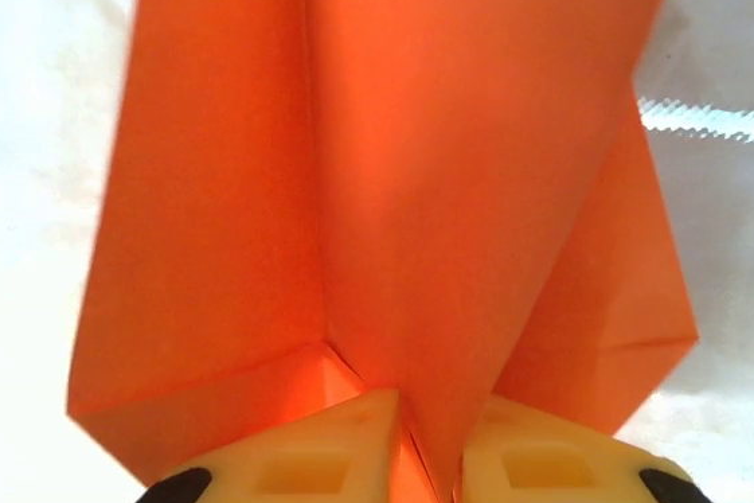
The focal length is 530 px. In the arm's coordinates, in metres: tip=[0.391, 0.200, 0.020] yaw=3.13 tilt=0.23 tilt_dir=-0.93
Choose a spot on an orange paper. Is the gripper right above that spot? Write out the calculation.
Orange paper: at (317, 62)
Where the gripper would land: (427, 412)
Error right in the picture: about -0.019 m
Error up in the picture: about 0.060 m
Picture right, in the arm's axes = (cos(yaw), sin(yaw)) = (cos(3.13), sin(3.13)) = (-1.000, 0.012)
Picture up, in the arm's axes = (-sin(yaw), cos(yaw)) = (-0.012, -1.000)
Move = error right * picture right + error up * picture up = -0.019 * (-1.000, 0.012) + 0.060 * (-0.012, -1.000) = (0.018, -0.060) m
New position = tip + move = (0.391, 0.200) + (0.018, -0.060) = (0.409, 0.140) m
Distance to move = sqrt(0.018^2 + (-0.060)^2) = 0.063 m
Lined up (within 0.02 m)? 0.063 >= 0.02, so no
